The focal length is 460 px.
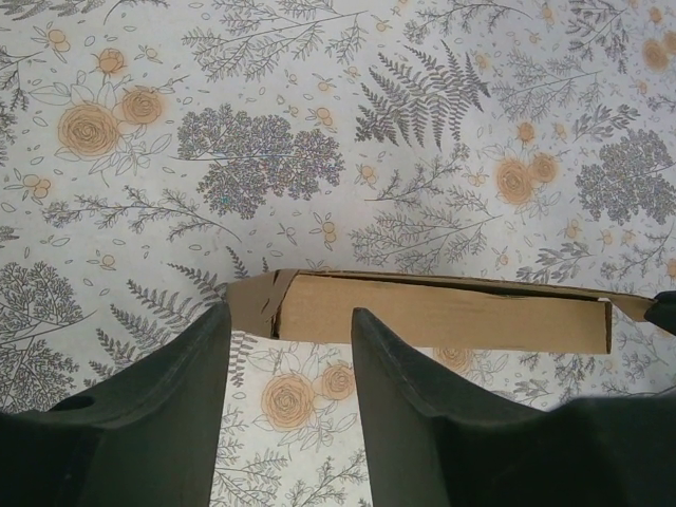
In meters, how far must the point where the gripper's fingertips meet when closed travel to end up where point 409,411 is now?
0.078

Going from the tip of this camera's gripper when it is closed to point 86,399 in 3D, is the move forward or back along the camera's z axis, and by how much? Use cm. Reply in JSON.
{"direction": "back", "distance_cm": 7.7}

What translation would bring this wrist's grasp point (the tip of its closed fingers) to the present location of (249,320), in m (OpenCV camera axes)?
(-0.032, 0.015, 0.090)

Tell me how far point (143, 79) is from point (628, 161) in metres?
0.490

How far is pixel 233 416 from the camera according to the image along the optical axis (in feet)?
1.015

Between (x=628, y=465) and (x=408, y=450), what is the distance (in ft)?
0.156

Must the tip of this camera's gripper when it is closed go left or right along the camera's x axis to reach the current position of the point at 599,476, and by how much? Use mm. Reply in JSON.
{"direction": "right", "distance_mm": 34}

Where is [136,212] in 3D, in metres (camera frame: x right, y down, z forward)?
(-0.141, -0.028, 0.306)

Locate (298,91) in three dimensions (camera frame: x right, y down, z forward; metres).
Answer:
(-0.033, -0.132, 0.371)

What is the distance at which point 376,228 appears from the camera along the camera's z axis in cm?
37.7

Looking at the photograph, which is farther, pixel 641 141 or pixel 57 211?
pixel 641 141

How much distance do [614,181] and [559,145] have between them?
0.077 m

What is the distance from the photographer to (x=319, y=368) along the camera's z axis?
33.9cm

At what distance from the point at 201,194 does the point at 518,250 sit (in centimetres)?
28.7

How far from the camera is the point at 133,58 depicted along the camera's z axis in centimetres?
32.3

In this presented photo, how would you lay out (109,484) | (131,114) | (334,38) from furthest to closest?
(334,38), (131,114), (109,484)

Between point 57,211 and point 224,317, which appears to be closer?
point 224,317

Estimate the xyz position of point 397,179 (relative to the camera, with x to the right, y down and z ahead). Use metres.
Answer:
(0.050, -0.063, 0.393)

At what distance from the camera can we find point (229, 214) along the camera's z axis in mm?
332

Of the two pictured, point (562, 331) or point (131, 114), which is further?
point (131, 114)

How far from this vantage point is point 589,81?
507 mm

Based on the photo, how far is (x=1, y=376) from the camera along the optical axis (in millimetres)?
260

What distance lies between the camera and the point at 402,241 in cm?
38.5

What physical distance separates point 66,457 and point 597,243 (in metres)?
0.513

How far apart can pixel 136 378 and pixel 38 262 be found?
250 mm

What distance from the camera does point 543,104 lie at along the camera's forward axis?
0.475 m

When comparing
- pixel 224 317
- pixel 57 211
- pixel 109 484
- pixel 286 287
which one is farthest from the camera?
pixel 57 211
